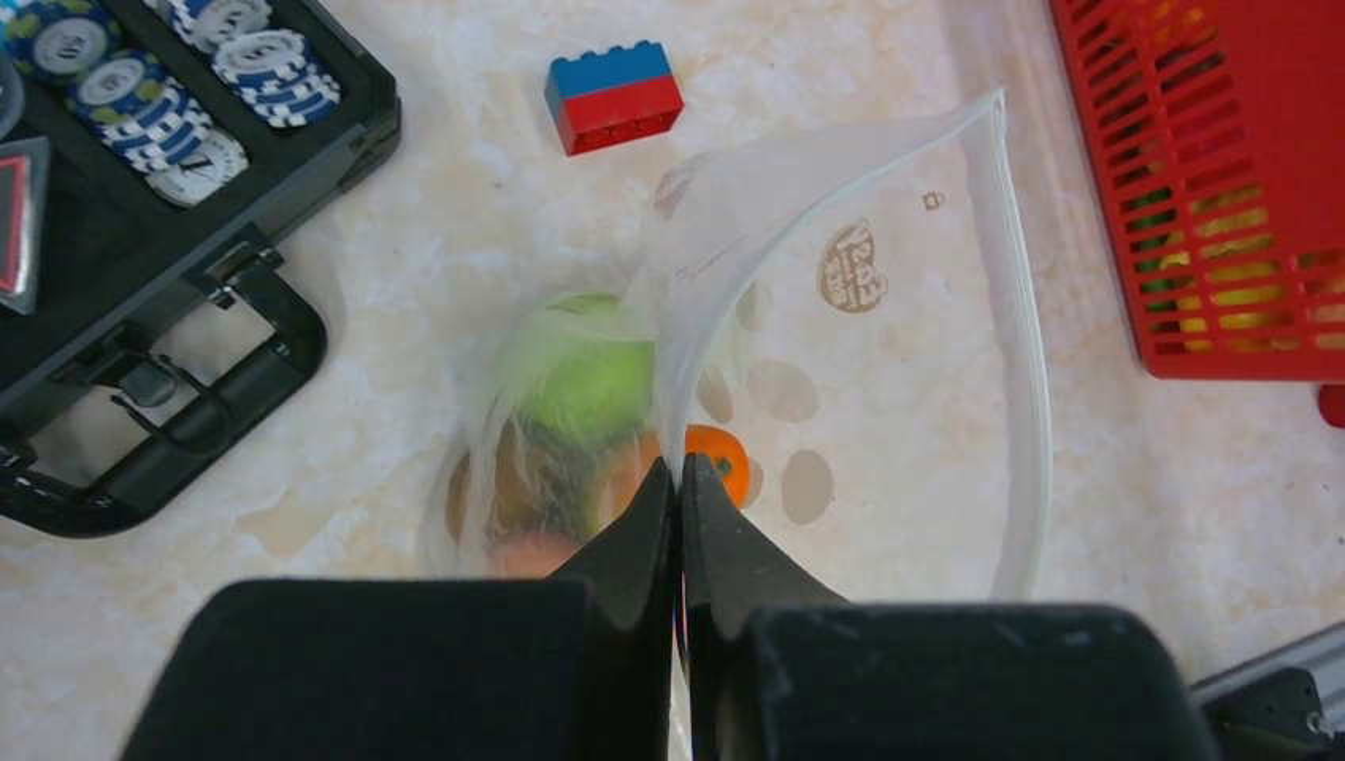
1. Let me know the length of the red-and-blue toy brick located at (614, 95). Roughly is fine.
about 3 in
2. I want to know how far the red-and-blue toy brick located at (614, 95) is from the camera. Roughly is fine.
about 14 in
